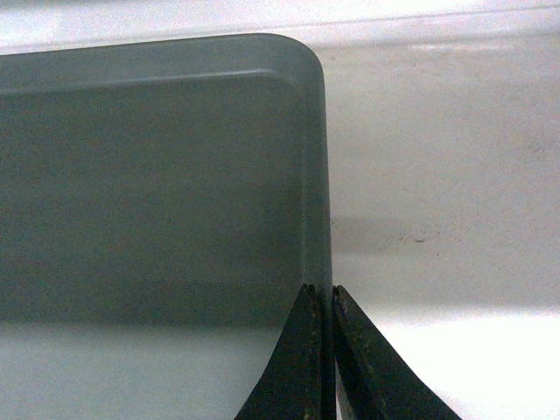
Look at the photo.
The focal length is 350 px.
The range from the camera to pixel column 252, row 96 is 0.162 m.
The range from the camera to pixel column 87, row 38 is 0.278 m.
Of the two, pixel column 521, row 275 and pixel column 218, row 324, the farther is pixel column 521, row 275.
